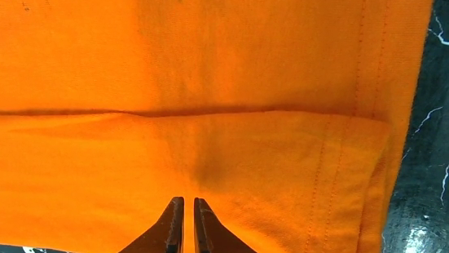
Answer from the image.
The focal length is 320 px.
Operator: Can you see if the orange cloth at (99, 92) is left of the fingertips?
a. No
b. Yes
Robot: b. Yes
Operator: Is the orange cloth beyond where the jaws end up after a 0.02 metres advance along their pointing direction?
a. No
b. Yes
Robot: b. Yes
